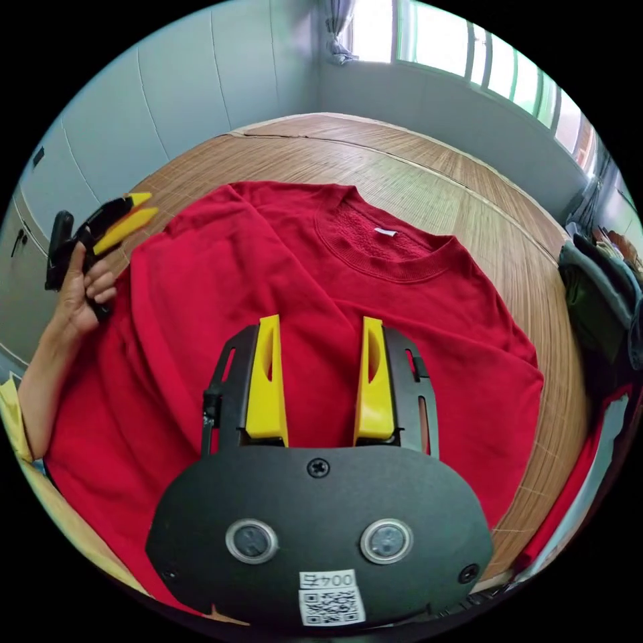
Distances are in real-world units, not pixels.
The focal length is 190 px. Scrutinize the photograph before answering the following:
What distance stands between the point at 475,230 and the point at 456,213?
0.06 m

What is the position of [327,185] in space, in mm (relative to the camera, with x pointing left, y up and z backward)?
(-5, 256, -282)

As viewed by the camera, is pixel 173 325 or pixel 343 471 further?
pixel 173 325

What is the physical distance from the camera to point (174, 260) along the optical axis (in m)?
0.23

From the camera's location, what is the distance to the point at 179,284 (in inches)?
8.13

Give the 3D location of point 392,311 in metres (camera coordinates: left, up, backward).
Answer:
(-0.076, 0.018, -0.200)

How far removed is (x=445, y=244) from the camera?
0.24 meters

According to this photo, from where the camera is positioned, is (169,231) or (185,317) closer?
(185,317)

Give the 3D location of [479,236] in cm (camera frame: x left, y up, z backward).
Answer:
(-34.7, 20.2, -30.1)

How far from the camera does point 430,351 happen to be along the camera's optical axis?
0.18 metres

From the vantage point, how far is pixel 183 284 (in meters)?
0.21

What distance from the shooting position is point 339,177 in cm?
35.3

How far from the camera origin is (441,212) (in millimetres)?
320

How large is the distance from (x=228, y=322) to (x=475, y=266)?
1.166 feet

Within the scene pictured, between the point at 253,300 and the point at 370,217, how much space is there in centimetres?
21.5

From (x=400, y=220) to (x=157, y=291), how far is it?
38.7 cm

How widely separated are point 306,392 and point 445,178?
2.378ft

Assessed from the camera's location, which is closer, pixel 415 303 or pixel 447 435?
pixel 447 435

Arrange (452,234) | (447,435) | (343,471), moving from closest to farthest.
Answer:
(343,471)
(447,435)
(452,234)

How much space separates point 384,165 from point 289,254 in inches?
18.58

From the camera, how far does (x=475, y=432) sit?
5.83 inches

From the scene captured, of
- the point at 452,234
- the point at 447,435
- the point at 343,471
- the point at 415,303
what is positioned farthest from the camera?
the point at 452,234

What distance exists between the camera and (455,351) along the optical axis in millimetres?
181
